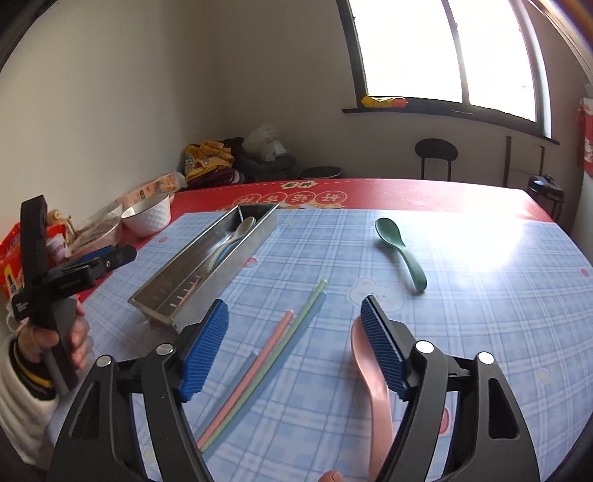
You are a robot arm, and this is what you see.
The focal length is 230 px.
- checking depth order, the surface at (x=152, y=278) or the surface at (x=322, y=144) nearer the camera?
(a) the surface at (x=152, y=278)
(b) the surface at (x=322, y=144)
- a
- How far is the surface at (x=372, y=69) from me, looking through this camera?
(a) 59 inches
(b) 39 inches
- b
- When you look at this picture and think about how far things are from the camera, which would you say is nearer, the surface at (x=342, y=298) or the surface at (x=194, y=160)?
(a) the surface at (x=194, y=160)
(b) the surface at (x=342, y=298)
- b
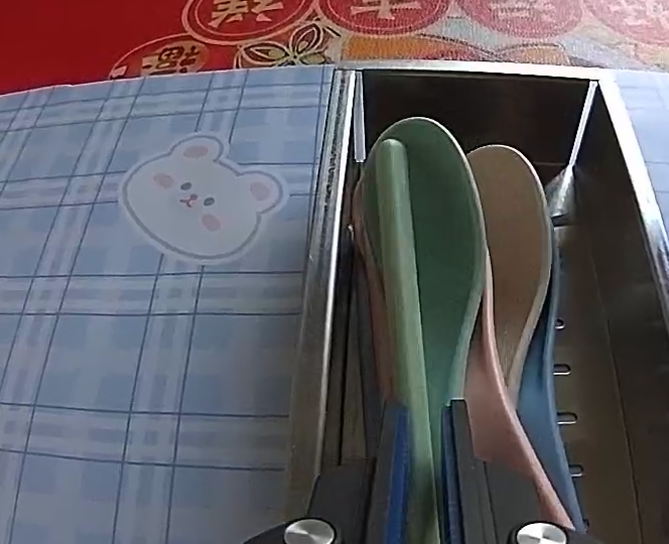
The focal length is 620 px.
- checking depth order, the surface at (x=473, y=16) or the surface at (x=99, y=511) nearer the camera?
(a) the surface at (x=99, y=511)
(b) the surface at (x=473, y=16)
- a
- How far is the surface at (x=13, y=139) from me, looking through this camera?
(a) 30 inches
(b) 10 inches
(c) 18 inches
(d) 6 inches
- b
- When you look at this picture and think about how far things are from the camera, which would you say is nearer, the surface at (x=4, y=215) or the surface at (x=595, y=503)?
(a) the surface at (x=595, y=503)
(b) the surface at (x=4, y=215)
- a
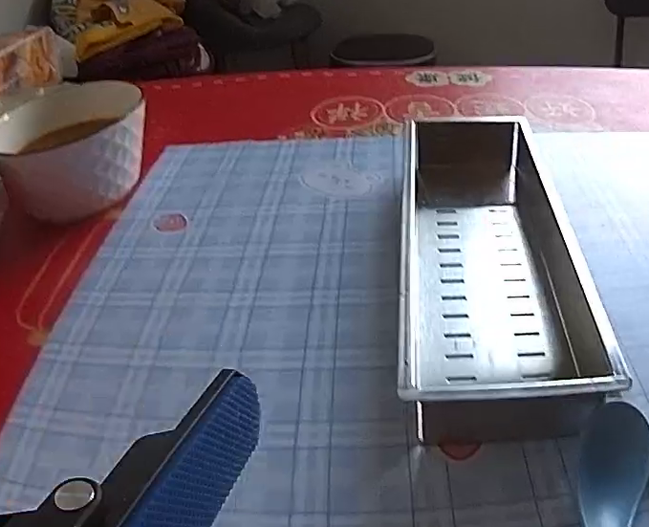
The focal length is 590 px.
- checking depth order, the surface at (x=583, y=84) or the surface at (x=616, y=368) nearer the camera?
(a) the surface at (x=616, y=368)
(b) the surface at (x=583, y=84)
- a
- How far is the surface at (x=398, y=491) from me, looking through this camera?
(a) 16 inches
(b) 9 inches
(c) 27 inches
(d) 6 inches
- b
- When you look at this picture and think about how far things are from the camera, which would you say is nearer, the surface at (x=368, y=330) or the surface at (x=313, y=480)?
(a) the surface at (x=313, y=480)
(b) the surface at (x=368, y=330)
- a
